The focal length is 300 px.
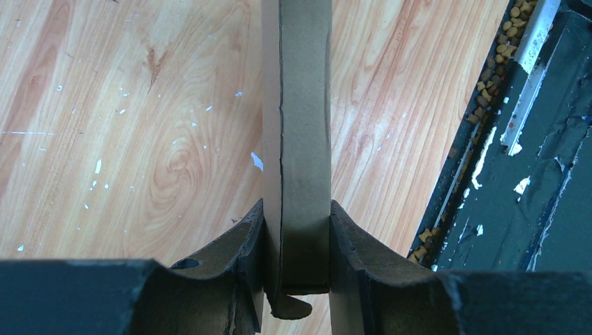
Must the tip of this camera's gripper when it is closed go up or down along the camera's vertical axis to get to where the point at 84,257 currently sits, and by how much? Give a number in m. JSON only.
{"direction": "down", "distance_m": 0.039}

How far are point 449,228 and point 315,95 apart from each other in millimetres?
154

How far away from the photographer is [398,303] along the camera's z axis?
0.046 m

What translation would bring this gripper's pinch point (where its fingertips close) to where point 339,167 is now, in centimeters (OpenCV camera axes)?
(2.7, -2.0, 5.2)

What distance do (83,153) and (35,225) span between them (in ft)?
0.179

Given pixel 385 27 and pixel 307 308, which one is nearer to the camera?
pixel 307 308

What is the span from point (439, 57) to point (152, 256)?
233 mm

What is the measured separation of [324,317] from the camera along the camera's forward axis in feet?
0.672

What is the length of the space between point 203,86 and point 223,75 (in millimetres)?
15

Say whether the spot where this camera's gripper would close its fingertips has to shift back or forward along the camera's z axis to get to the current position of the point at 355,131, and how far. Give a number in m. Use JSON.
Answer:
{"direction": "forward", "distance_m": 0.052}

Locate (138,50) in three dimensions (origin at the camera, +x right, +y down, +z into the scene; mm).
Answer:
(-103, -76, 190)

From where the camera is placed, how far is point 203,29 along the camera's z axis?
19.2cm

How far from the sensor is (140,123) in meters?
0.191

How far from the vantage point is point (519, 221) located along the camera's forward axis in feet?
0.696

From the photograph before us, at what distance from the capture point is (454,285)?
33 mm

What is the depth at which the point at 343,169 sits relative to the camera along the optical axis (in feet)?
0.662

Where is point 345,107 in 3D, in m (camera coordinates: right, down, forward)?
(0.029, -0.041, 0.201)

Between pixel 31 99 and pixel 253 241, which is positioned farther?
pixel 31 99

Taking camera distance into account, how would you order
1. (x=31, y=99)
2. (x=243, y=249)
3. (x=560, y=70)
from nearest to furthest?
(x=243, y=249)
(x=31, y=99)
(x=560, y=70)

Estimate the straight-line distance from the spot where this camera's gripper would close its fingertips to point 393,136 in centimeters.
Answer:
9.3

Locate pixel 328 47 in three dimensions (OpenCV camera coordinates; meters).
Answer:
(0.010, -0.048, 0.116)

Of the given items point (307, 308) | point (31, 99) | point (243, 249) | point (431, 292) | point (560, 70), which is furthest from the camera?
point (560, 70)

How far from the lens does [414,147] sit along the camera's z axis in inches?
8.07

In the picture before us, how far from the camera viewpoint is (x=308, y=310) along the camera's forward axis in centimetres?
10.9

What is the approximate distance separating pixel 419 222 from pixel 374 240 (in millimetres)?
127

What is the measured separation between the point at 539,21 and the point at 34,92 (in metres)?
0.342

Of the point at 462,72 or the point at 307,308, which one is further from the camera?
the point at 462,72
